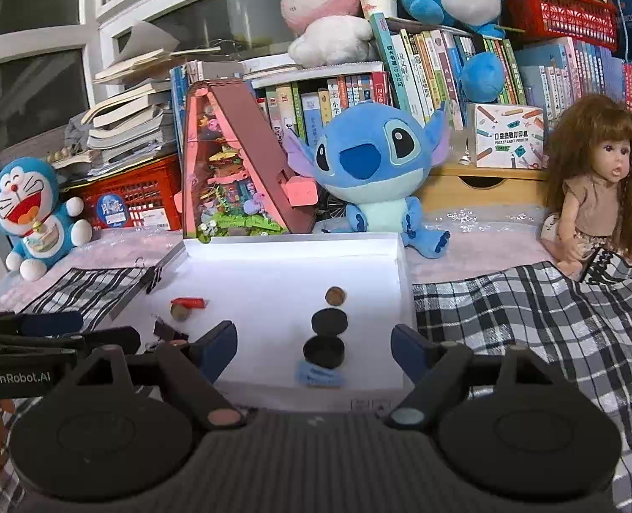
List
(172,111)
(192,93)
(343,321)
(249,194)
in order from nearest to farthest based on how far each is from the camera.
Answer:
(343,321) → (192,93) → (249,194) → (172,111)

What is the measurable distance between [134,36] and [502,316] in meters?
0.697

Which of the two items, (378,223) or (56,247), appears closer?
(378,223)

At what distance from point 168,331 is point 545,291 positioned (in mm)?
383

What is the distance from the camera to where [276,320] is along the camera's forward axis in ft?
0.975

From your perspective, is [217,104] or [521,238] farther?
[521,238]

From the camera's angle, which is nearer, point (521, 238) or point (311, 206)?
point (521, 238)

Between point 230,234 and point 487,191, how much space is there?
14.77 inches

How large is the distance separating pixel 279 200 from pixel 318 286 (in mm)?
125

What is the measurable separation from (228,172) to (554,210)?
465mm

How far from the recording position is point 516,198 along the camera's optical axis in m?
0.399

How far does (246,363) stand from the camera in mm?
252

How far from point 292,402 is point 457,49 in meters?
0.513

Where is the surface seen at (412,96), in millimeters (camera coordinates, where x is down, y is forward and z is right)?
(-249, 428, 151)

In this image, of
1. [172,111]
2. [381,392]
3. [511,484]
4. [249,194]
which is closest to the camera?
[511,484]

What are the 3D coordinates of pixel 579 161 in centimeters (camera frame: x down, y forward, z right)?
(-11.8, 28.0, 33.3)

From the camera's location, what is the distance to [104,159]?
48.0cm

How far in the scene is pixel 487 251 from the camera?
1.156 feet

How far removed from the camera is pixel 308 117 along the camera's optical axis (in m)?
0.476

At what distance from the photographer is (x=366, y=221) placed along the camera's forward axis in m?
0.377

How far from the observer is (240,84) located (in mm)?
372

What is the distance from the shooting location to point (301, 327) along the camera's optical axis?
28.4cm

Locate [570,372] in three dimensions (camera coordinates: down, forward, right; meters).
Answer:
(0.096, 0.182, 0.209)
